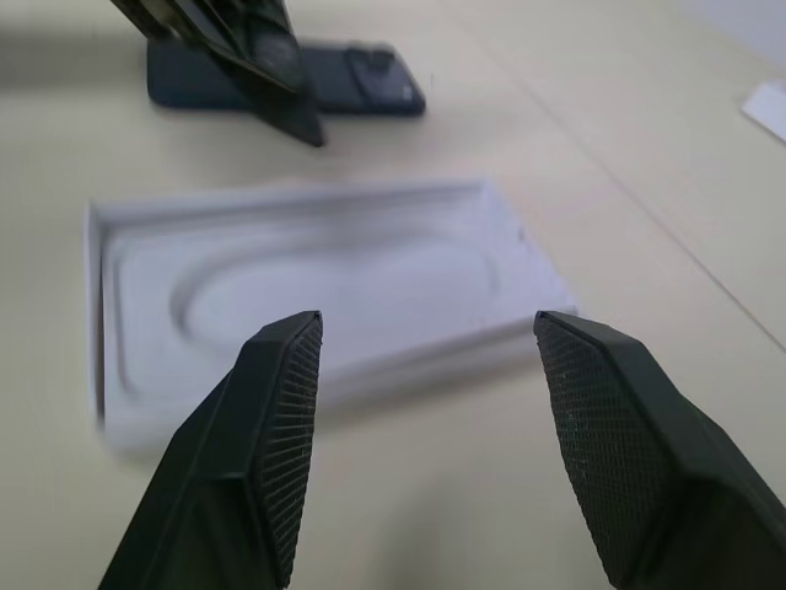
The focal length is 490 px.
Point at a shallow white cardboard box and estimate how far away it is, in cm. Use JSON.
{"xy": [430, 240], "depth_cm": 23.1}
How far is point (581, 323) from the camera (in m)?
0.088
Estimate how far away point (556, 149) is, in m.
0.320
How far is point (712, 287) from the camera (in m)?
0.265
